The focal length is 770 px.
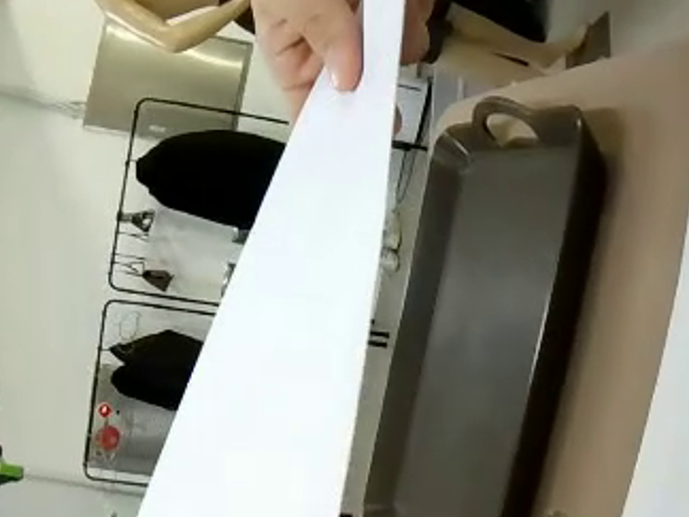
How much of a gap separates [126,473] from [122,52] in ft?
8.202

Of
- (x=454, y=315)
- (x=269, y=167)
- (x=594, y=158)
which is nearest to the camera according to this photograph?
(x=594, y=158)

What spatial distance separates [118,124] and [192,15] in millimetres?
2532

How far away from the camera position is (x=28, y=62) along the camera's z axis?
4127 mm

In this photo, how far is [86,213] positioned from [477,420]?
4016 millimetres

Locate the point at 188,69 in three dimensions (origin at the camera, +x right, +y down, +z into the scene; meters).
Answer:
(-0.887, -1.089, 4.246)

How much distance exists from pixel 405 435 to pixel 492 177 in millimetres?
252

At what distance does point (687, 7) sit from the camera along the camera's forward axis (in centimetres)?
176.0

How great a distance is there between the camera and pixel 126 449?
4379mm

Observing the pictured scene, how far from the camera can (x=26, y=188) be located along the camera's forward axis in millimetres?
4171

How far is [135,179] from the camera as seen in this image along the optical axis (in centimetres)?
419.1

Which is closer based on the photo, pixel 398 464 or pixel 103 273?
pixel 398 464

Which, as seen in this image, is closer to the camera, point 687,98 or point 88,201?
point 687,98

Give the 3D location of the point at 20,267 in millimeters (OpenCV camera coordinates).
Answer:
(-1886, 33, 4201)

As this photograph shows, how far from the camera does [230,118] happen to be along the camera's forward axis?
428.3 cm

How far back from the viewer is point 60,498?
4374 millimetres

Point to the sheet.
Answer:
[271, 388]

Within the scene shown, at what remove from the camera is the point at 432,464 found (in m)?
0.627
